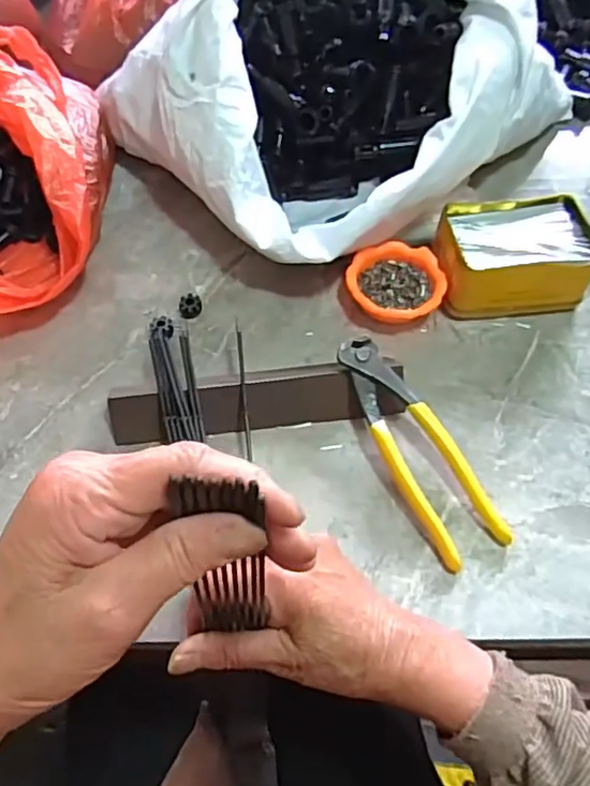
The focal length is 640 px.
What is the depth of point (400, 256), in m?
0.50
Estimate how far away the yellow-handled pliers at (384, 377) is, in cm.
43.0
